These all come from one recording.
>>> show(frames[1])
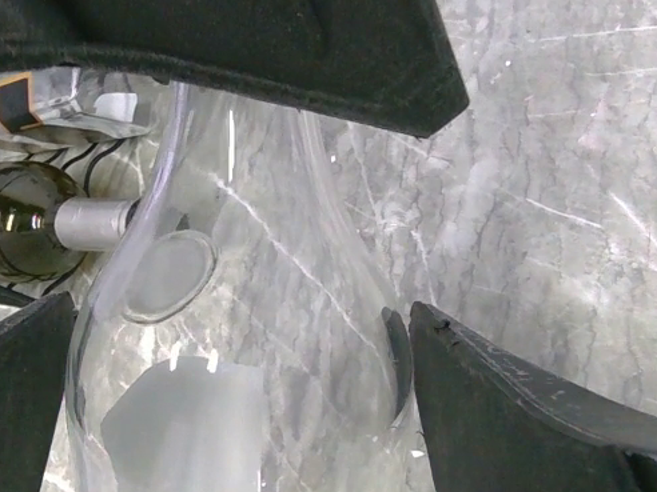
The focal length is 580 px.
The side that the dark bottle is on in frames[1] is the left.
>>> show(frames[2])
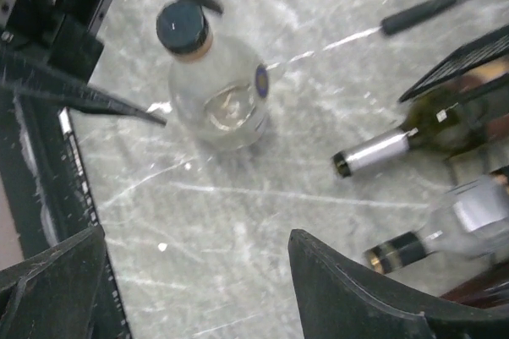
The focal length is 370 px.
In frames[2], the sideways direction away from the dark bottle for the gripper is left.
